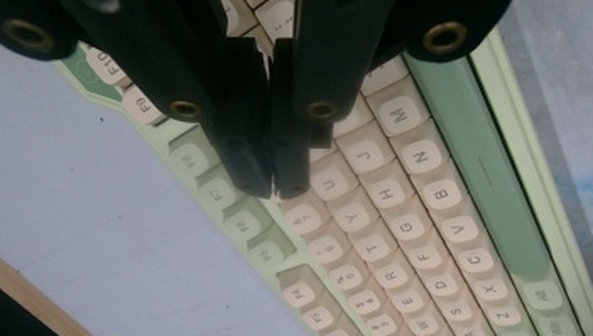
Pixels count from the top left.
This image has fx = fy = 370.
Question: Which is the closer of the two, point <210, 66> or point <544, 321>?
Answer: point <210, 66>

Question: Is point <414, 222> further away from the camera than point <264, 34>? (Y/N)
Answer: Y

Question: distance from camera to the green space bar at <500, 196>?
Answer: I'd estimate 13.9 centimetres.

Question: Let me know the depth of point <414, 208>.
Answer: It's roughly 15.1 centimetres from the lens.

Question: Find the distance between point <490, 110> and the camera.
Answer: That's 13.2 centimetres.

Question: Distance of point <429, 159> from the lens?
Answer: 13.7 centimetres.

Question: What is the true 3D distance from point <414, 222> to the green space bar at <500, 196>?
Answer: My estimate is 3.4 centimetres.

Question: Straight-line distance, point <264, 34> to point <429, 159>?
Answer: They're about 7.5 centimetres apart.

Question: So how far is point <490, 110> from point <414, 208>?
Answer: approx 4.8 centimetres

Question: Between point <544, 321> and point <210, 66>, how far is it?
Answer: approx 18.6 centimetres

